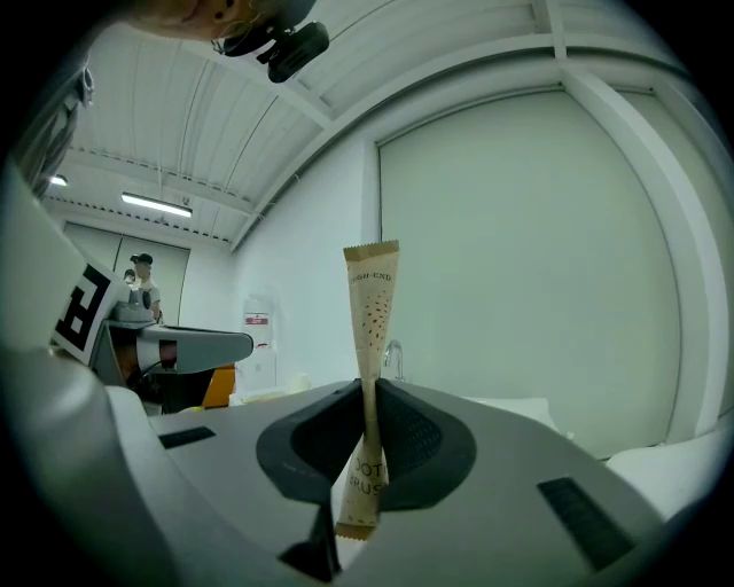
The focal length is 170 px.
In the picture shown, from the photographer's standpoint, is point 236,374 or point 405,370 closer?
point 405,370

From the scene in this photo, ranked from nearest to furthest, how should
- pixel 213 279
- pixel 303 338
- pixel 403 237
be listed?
pixel 403 237 → pixel 303 338 → pixel 213 279

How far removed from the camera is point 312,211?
1377 mm

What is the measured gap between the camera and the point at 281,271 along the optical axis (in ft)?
5.094

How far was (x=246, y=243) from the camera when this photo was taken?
307.6 cm

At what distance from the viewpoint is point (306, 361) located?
3.498 feet

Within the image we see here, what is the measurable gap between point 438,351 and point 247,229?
145.54 inches

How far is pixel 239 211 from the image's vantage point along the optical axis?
2236mm

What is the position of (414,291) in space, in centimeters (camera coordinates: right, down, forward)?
(23.2, -1.1, 86.7)

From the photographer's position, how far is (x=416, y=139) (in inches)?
40.81

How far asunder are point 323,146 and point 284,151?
0.497 meters

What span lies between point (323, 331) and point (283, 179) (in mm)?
1940

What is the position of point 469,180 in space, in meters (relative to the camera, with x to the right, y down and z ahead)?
(0.543, -0.615, 0.763)

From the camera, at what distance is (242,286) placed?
261.4 cm

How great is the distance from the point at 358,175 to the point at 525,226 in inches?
41.31

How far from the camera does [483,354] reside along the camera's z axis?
61.7 centimetres

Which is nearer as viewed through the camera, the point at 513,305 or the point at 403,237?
the point at 513,305

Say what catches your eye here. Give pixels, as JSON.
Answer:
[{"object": "tan flat paper toothbrush sachet", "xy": [373, 308]}]
